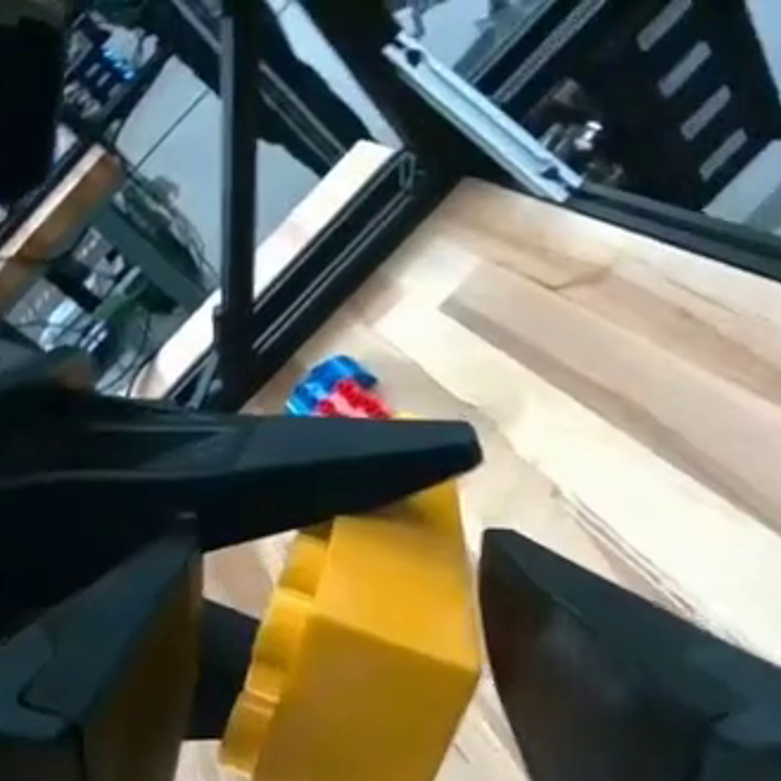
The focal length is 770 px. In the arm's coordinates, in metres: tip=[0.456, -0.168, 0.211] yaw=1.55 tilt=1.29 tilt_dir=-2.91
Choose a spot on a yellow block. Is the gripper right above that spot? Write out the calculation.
Yellow block: pixel (362, 653)
Where the gripper would land: (349, 568)
Offset right in the picture ≈ 0.009 m
Offset up in the picture ≈ -0.024 m
Picture right, in the arm's axes = (cos(yaw), sin(yaw)) = (cos(1.55), sin(1.55)) = (0.021, 1.000)
Picture up, in the arm's axes = (-sin(yaw), cos(yaw)) = (-1.000, 0.021)
Move = offset right * picture right + offset up * picture up = 0.009 * (0.021, 1.000) + (-0.024) * (-1.000, 0.021) = (0.024, 0.008) m
New position = tip + move = (0.456, -0.168) + (0.024, 0.008) = (0.480, -0.160) m
Distance to move = sqrt(0.024^2 + 0.008^2) = 0.025 m
Lined up (within 0.02 m)? 0.025 >= 0.02, so no
